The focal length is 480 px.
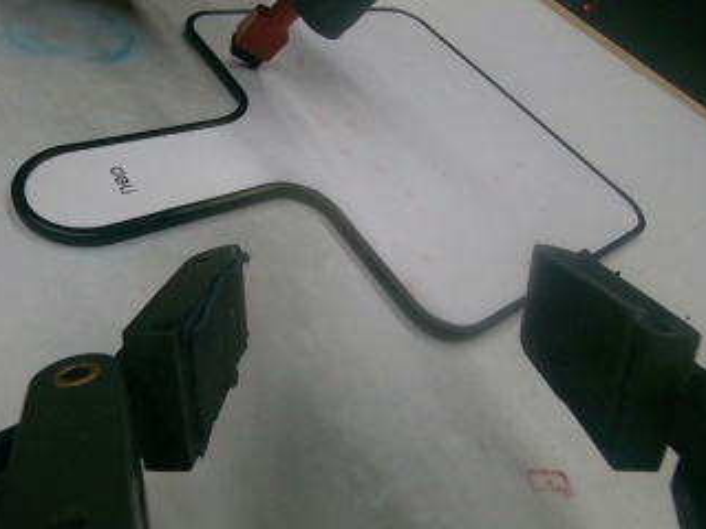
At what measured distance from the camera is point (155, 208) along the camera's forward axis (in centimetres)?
15.2

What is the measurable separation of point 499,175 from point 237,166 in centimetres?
12.1

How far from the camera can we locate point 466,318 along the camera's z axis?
16.2 centimetres

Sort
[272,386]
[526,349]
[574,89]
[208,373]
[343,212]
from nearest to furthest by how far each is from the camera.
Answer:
[208,373] → [526,349] → [272,386] → [343,212] → [574,89]

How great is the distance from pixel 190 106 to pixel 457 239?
0.395 feet

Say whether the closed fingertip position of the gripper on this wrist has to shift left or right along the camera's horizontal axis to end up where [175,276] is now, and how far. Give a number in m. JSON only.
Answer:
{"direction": "left", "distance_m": 0.040}

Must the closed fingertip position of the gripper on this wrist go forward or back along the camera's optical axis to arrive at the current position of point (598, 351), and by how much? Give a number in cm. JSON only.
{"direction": "back", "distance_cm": 3.1}

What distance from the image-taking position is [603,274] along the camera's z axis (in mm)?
87

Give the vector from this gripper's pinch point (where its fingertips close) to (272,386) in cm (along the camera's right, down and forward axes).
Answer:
(-3.0, 2.5, 1.9)

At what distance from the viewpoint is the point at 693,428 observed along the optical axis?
2.65 inches

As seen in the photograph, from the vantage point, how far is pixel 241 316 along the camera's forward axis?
0.318 feet

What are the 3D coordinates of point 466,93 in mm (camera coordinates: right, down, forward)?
(63, -95, 265)

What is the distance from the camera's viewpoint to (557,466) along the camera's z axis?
0.469 feet

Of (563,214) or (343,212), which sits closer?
(343,212)

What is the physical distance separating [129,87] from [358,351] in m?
0.14

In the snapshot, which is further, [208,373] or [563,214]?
[563,214]

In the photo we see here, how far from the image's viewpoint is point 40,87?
17.6 centimetres

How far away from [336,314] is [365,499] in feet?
0.18

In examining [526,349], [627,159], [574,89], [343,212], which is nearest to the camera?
[526,349]

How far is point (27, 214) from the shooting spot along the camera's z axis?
0.452 feet

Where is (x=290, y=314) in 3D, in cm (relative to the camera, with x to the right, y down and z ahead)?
(-1.9, 1.5, 14.8)

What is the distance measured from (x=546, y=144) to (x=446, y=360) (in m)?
0.16

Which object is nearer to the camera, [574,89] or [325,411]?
[325,411]

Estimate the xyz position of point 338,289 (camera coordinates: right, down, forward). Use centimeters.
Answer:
(-0.5, 0.8, 15.9)

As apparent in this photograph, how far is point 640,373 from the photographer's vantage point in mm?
73

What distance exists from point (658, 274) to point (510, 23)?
244mm

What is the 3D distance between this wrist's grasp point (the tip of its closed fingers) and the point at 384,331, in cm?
4.4
